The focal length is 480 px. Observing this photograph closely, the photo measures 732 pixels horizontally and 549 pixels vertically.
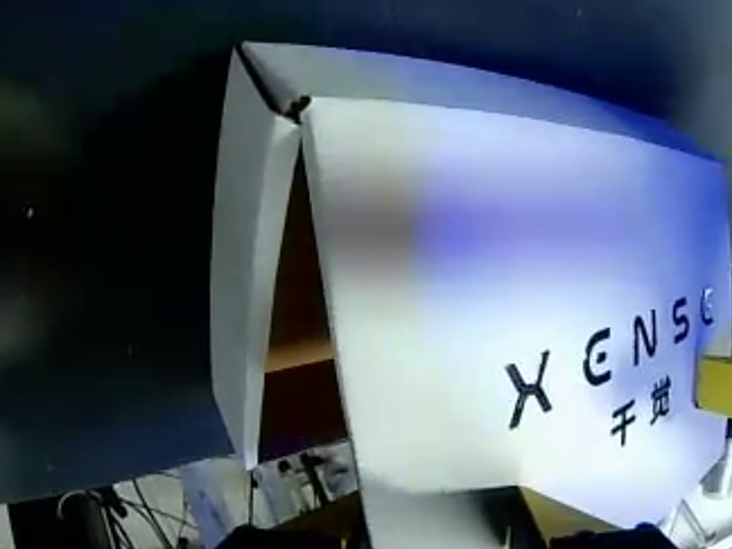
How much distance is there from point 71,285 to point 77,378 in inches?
1.91

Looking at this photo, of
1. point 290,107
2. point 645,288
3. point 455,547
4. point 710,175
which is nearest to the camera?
point 290,107

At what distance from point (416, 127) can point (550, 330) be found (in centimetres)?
6.2

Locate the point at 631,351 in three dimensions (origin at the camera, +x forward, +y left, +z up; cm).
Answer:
(13.8, -8.7, -2.5)

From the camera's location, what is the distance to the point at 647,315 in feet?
0.46

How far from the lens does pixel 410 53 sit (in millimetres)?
122

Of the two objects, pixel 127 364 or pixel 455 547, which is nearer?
pixel 455 547

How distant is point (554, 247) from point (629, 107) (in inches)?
4.54

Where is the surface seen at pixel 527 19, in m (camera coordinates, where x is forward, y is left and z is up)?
(0.125, -0.046, 0.080)

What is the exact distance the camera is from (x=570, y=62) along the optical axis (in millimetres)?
145

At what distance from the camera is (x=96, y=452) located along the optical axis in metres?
0.19

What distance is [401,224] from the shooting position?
0.09 metres

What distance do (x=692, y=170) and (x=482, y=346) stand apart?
0.12 meters

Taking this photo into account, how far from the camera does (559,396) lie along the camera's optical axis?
0.387ft

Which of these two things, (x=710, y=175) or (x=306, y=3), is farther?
(x=710, y=175)

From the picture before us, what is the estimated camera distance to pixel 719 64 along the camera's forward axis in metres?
0.17

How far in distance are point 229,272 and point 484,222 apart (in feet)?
0.22

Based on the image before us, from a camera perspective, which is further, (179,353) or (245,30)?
(179,353)

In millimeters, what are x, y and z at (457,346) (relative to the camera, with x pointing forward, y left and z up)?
(98, -19, -15)

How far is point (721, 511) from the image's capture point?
371.7cm

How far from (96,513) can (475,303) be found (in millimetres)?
1475

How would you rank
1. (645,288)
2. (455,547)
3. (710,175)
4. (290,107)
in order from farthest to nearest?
(710,175)
(645,288)
(455,547)
(290,107)

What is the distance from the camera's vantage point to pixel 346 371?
3.37 inches
